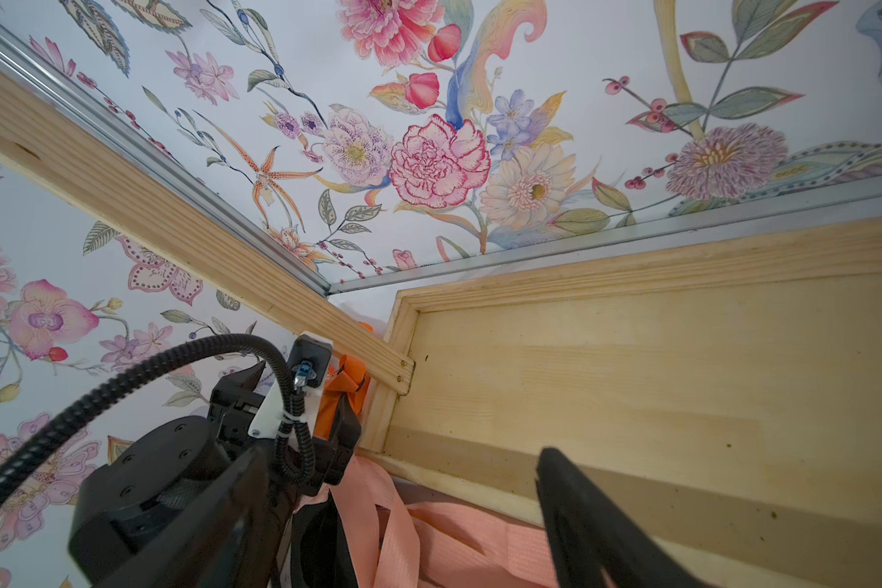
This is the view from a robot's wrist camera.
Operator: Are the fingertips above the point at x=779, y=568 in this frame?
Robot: Yes
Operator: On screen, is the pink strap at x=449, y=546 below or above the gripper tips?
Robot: Below
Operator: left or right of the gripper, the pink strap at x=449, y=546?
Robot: Right
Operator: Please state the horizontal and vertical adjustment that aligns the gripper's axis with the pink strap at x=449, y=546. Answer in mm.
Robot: 47 mm to the right, 278 mm down
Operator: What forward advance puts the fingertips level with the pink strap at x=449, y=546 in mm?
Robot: 122 mm
